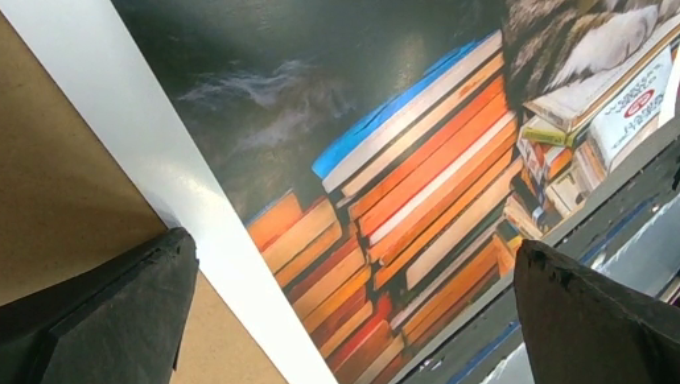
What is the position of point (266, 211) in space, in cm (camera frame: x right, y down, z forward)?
(-2.1, 0.6, 16.9)

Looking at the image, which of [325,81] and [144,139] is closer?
[144,139]

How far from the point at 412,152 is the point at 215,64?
3.54 inches

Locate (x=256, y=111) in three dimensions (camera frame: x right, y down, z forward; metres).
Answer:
(-0.021, -0.021, 0.145)

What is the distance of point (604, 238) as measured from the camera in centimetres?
46.6

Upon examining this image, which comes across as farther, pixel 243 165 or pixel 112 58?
pixel 243 165

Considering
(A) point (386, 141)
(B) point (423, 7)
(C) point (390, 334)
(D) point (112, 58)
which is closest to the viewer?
(D) point (112, 58)

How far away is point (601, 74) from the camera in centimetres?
26.8

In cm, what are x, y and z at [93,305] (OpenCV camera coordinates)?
(-4.1, 1.9, 9.8)

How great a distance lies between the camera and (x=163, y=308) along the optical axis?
5.19 inches

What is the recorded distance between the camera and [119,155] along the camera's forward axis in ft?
0.42

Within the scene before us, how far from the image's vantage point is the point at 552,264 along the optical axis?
0.388 ft

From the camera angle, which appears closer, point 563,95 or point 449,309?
point 563,95

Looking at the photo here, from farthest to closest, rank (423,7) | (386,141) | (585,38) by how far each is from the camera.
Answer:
(585,38)
(386,141)
(423,7)

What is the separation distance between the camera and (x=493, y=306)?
0.37m

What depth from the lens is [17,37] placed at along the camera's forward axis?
102mm

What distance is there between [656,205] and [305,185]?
464 mm

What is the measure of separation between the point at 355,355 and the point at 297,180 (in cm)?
12.2

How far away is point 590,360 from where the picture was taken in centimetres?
9.8

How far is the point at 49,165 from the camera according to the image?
11.9 centimetres

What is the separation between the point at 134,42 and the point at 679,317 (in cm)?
11.2

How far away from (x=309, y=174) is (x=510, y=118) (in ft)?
0.34
